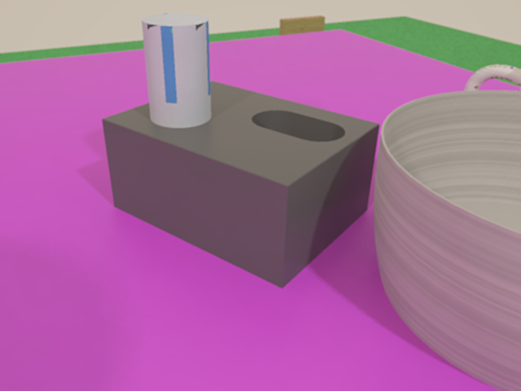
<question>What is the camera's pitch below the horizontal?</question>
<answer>roughly 30 degrees</answer>
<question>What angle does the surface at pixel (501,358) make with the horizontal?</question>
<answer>roughly 78 degrees</answer>
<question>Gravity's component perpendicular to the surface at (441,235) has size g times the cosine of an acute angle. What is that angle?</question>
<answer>roughly 88 degrees</answer>
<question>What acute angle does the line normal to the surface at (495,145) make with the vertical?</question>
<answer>roughly 84 degrees</answer>
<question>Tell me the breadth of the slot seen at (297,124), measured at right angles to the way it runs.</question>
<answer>roughly 3.1 cm</answer>
